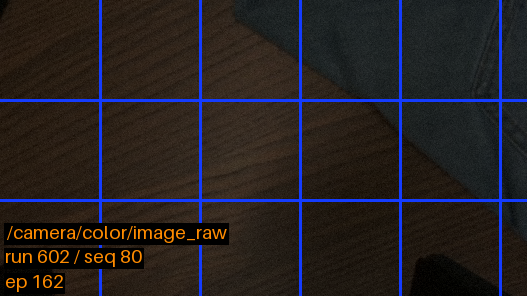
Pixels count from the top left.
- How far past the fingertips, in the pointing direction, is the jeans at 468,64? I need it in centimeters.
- ~19.3 cm
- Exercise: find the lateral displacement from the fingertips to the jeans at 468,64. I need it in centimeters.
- Right by 14.0 cm
